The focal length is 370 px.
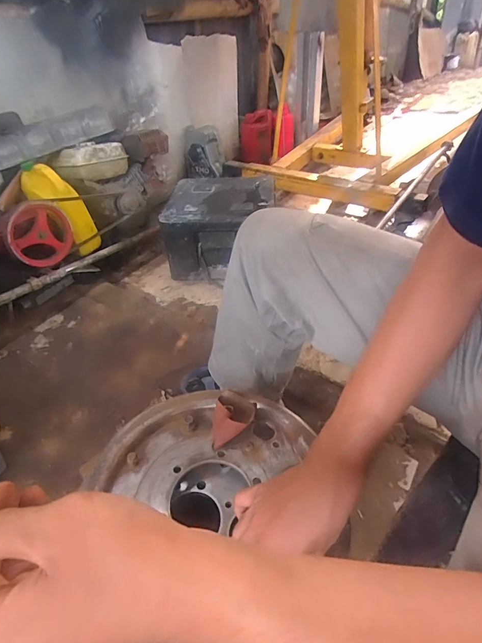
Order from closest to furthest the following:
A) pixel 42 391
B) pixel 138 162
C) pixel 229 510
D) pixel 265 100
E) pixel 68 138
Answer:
pixel 229 510
pixel 42 391
pixel 68 138
pixel 138 162
pixel 265 100

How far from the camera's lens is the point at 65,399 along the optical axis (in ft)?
2.978

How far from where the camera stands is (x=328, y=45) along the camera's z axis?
2271 millimetres

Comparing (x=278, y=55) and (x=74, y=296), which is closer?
(x=74, y=296)

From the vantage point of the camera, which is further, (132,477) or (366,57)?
(366,57)

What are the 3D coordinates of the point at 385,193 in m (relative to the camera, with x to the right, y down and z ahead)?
(0.548, -0.489, 1.383)

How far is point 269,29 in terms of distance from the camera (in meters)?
1.876

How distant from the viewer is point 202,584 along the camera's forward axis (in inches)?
6.01

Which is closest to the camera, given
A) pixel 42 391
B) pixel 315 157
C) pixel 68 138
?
pixel 42 391

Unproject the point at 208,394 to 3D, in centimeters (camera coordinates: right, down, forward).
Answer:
(-4.7, 10.3, 54.1)

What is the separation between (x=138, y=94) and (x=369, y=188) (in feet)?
3.283

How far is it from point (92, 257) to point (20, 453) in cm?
64.6

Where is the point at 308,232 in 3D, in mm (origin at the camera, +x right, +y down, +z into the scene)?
(83, -110, 451)

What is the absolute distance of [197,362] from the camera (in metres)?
0.987

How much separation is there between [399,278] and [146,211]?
3.821 feet

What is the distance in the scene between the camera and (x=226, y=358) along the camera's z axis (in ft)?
2.235

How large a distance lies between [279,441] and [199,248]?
854mm

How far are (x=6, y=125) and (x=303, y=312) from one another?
111.6 cm

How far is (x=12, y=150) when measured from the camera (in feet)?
3.579

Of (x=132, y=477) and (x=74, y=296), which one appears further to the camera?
(x=74, y=296)

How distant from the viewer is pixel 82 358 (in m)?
1.006

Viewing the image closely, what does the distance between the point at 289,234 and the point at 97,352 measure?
74.0cm

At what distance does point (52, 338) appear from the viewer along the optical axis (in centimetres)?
107.2
